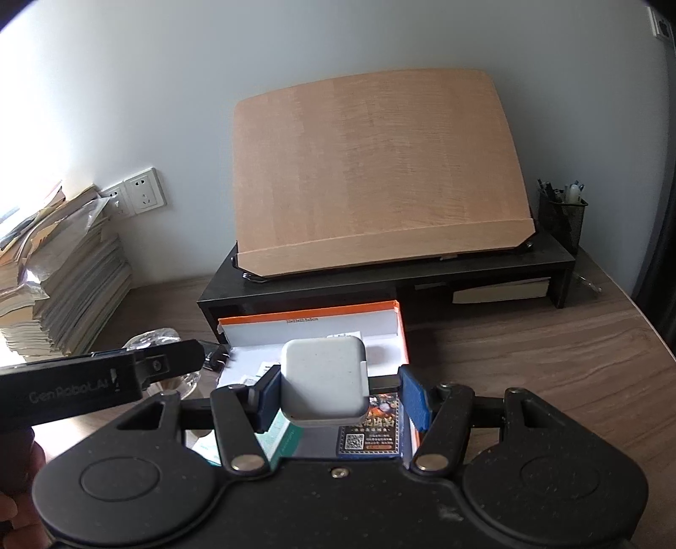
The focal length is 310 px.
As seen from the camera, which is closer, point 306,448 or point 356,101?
point 306,448

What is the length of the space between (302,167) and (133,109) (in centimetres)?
38.2

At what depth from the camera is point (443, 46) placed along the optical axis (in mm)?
347

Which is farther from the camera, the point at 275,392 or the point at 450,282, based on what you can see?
the point at 450,282

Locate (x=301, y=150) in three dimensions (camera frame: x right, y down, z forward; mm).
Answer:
(-50, -189, 377)

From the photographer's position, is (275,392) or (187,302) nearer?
(275,392)

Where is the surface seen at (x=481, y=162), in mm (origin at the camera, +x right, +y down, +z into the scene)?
(179, -169, 345)

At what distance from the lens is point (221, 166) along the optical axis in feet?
1.582

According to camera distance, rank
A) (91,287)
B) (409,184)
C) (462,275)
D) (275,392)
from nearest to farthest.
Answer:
(275,392)
(462,275)
(409,184)
(91,287)

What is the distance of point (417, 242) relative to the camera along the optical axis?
13.66 inches

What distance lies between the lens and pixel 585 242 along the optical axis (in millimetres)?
495

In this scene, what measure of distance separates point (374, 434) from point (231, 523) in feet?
0.756

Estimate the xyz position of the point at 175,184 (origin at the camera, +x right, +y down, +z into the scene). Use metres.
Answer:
(-0.305, -0.205, 0.501)

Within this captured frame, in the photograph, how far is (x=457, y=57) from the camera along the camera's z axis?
35.4 cm

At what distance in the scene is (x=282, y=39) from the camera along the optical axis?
0.357 meters

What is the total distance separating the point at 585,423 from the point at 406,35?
0.545 m

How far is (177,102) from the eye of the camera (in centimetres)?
41.4

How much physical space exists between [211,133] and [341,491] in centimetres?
54.9

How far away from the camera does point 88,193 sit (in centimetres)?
47.6

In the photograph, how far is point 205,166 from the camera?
19.00 inches

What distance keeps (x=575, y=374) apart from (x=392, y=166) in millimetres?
325

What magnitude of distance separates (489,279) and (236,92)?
0.465 metres

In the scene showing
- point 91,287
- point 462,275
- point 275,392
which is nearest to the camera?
point 275,392
